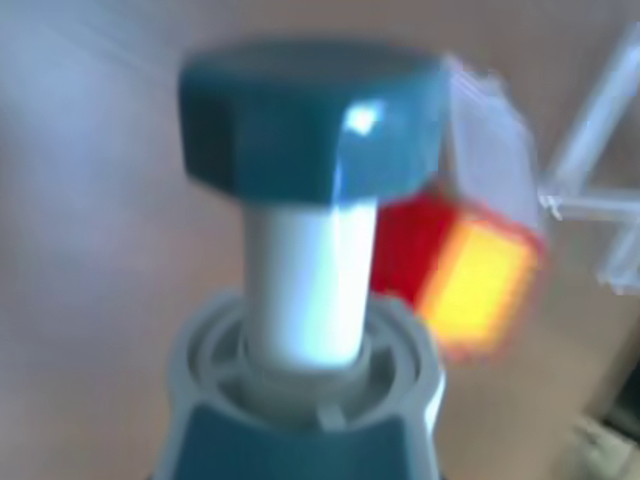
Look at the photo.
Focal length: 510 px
viewer distance to point x=135, y=266 (inches): 8.8
depth at point x=586, y=126 (inches): 18.3
viewer distance to point x=490, y=378 (inches): 22.9
more remote of point x=185, y=354 and point x=168, y=140: point x=168, y=140
point x=8, y=476 camera range (inches): 8.6
depth at point x=553, y=174 (inches): 18.3
